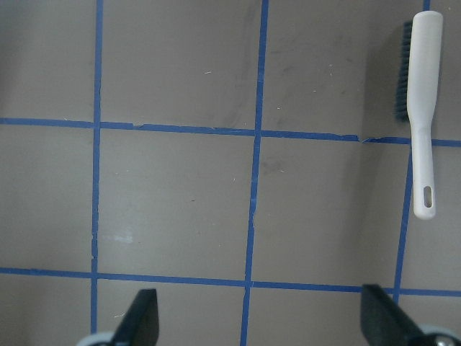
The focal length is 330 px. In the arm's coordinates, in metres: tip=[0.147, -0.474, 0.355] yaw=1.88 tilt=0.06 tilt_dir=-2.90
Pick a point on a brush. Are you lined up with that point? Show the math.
Brush: pixel (421, 42)
Where the gripper would land: (241, 202)
Offset right in the picture ≈ 0.240 m
Offset up in the picture ≈ 0.215 m
Picture right, in the arm's axes = (cos(yaw), sin(yaw)) = (cos(1.88), sin(1.88)) = (-0.304, 0.953)
Picture up, in the arm's axes = (-sin(yaw), cos(yaw)) = (-0.953, -0.304)
Move = offset right × picture right + offset up × picture up = 0.240 × (-0.304, 0.953) + 0.215 × (-0.953, -0.304) = (-0.278, 0.163) m
New position = tip + move = (0.147, -0.474) + (-0.278, 0.163) = (-0.131, -0.311) m
Distance to move = √((-0.278)² + 0.163²) = 0.322 m
Lined up (within 0.02 m)? 0.322 ≥ 0.02, so no
